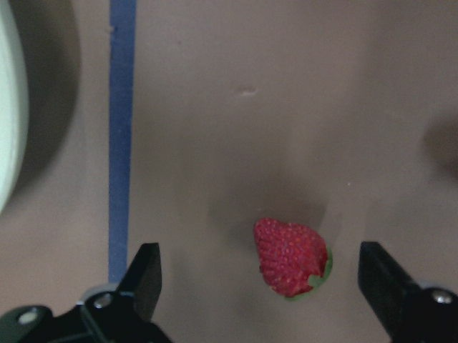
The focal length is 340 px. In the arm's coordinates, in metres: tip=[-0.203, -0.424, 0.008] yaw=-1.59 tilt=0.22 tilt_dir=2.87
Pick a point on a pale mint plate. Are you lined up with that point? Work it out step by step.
Pale mint plate: pixel (13, 81)
Going straight down, the gripper lands at: (259, 251)
Offset right in the picture ≈ -0.081 m
Offset up in the picture ≈ 0.084 m
Picture right, in the arm's axes = (cos(yaw), sin(yaw)) = (cos(-1.59), sin(-1.59)) = (-0.019, -1.000)
Picture up, in the arm's axes = (-sin(yaw), cos(yaw)) = (1.000, -0.019)
Move = offset right * picture right + offset up * picture up = -0.081 * (-0.019, -1.000) + 0.084 * (1.000, -0.019) = (0.086, 0.079) m
New position = tip + move = (-0.203, -0.424) + (0.086, 0.079) = (-0.117, -0.345) m
Length of the move = sqrt(0.086^2 + 0.079^2) = 0.117 m
Lined up (within 0.02 m)? 0.117 >= 0.02, so no
